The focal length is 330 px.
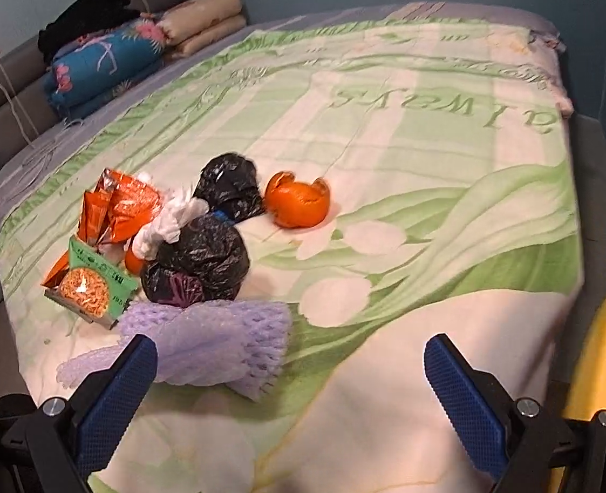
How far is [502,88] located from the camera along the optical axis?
0.393 meters

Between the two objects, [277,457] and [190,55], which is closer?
[277,457]

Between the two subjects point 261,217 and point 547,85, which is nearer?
point 261,217

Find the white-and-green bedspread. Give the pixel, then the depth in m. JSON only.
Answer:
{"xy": [428, 226], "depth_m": 0.262}

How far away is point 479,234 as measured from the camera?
242 millimetres

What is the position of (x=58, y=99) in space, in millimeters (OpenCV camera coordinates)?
(-1201, -723, 1183)

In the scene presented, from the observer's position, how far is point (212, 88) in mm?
746

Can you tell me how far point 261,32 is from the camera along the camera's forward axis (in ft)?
3.351

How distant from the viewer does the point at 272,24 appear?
1.560 metres

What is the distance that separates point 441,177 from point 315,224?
132 millimetres

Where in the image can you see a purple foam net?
(212,339)

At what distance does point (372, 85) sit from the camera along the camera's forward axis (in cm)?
48.7

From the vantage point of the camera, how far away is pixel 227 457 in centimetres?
16.9

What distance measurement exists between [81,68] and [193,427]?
1566 millimetres

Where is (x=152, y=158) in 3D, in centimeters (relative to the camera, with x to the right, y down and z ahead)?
(-27.7, -16.2, 55.4)

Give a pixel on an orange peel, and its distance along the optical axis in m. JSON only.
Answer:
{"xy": [298, 199], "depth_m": 0.290}

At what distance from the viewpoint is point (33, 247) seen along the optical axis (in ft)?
1.494

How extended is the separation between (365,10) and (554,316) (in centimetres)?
158.8

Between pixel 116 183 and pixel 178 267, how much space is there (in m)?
0.120

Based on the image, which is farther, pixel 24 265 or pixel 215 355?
pixel 24 265
